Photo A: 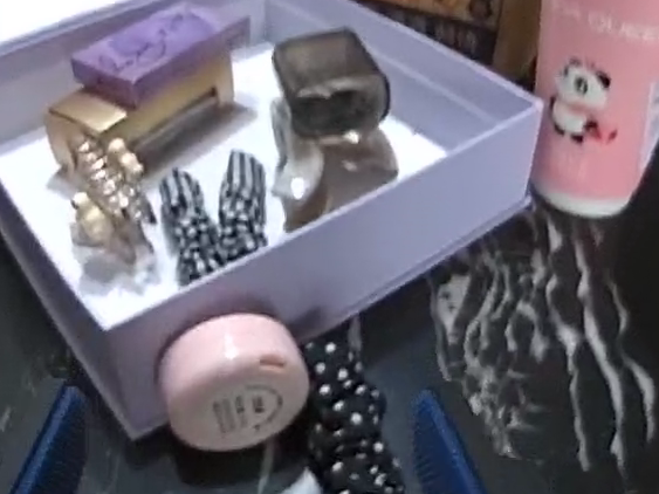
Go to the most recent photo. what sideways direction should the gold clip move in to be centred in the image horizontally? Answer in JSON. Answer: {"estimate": "right"}
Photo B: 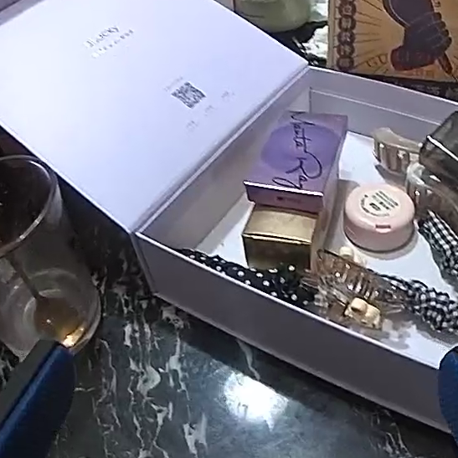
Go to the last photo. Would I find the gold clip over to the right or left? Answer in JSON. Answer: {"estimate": "right"}
